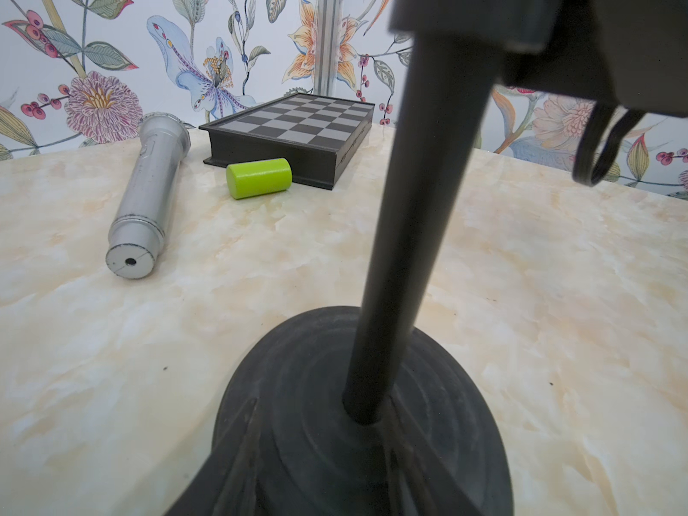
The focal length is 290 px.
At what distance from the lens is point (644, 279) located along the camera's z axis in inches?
9.92

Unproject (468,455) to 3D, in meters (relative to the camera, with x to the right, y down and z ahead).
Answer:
(0.040, 0.061, 0.100)

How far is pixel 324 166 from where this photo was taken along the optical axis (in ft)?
0.997

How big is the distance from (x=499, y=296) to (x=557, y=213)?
0.197 m

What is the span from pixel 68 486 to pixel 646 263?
1.334ft

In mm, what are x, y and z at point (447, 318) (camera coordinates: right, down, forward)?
(64, 35, 186)

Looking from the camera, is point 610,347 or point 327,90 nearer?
point 610,347

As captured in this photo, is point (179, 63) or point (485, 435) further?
point (179, 63)

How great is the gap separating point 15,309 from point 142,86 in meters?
0.371

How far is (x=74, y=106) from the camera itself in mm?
331

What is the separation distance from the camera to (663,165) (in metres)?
0.476

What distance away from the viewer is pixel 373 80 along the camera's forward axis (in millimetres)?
650

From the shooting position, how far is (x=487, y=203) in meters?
0.337

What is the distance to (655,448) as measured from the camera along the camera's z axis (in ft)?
0.460

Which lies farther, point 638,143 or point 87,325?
point 638,143

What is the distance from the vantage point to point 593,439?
13.9cm

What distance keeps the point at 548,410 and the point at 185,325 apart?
0.611ft
